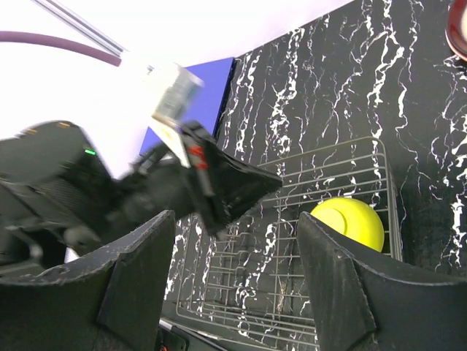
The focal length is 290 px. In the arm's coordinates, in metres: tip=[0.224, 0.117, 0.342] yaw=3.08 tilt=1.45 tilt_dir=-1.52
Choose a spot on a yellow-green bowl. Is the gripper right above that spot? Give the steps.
Yellow-green bowl: at (351, 217)
Spot straight below the gripper: (411, 290)
Gap right in the picture ≈ -0.027 m
Gap up in the picture ≈ 0.084 m
Picture right, in the arm's axes = (cos(yaw), sin(yaw)) = (cos(3.08), sin(3.08)) = (-0.998, 0.062)
Picture up, in the arm's axes = (-sin(yaw), cos(yaw)) = (-0.062, -0.998)
Move = gap right × picture right + gap up × picture up = -0.027 × (-0.998, 0.062) + 0.084 × (-0.062, -0.998) = (0.022, -0.086) m
Target = tip + move = (0.224, 0.117) + (0.022, -0.086) = (0.246, 0.031) m
Distance to move = √(0.022² + (-0.086)²) = 0.089 m
Lined up (within 0.02 m)? 0.089 ≥ 0.02, so no
